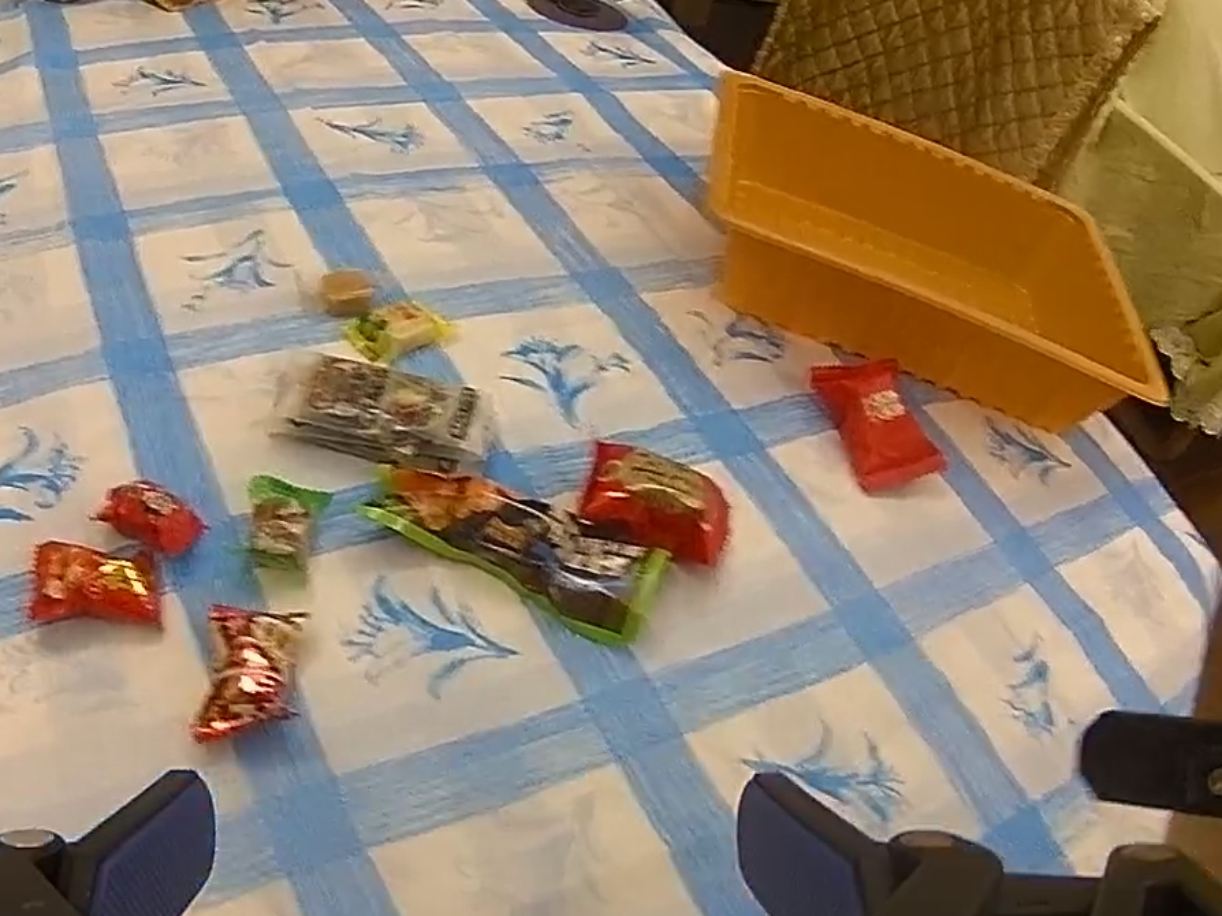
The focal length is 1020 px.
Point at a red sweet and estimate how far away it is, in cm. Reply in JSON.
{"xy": [643, 498], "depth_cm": 37.7}
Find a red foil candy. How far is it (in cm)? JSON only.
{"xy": [886, 449], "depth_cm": 44.0}
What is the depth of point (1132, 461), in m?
0.51
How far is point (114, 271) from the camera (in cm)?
45.6
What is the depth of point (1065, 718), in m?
0.38
